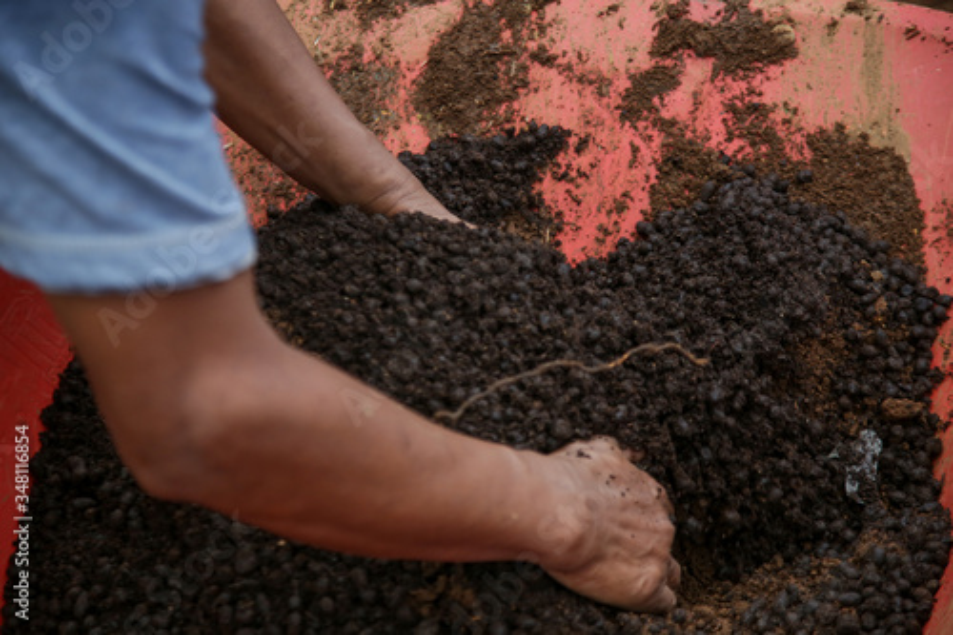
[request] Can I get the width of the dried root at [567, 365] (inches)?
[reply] Roughly 0.2 in
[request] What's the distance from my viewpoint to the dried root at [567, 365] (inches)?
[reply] Roughly 33.8 in
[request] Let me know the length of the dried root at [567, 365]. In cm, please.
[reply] Roughly 19.0 cm
